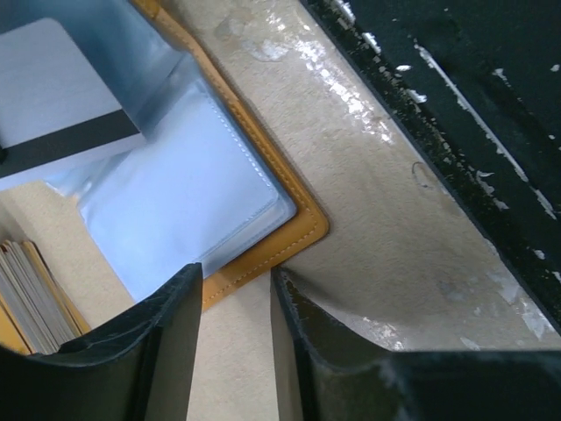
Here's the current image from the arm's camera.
direct distance pixel <207, 310>–pixel <352, 237> (cm): 7.8
direct distance pixel <172, 74>–pixel <29, 245> (cm): 14.3
direct distance pixel <176, 382>–pixel <384, 191> (cm): 8.6
